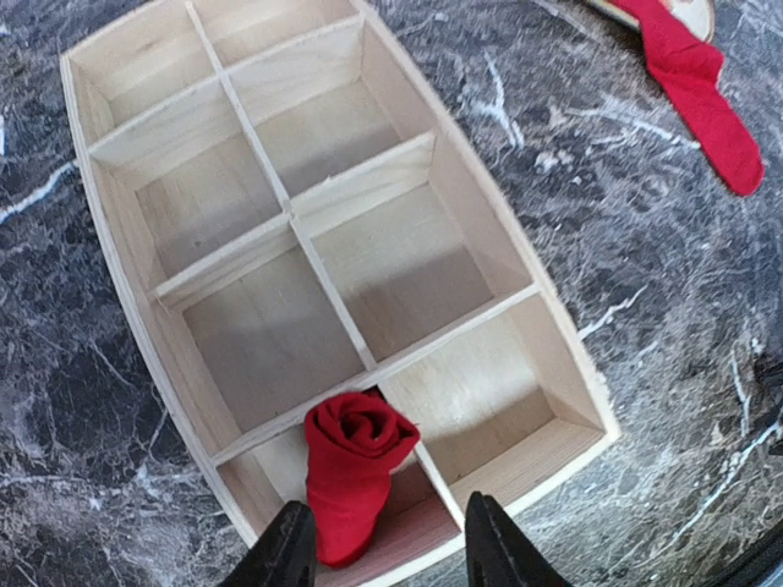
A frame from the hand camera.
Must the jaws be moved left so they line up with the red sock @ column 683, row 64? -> No.
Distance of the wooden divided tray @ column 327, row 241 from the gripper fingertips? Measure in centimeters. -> 14.6 centimeters.
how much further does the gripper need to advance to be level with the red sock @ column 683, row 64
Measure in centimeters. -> 22.3 centimeters.
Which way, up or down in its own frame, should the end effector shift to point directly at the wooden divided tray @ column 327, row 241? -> Up.
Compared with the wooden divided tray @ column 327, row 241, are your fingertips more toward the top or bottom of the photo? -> Bottom.
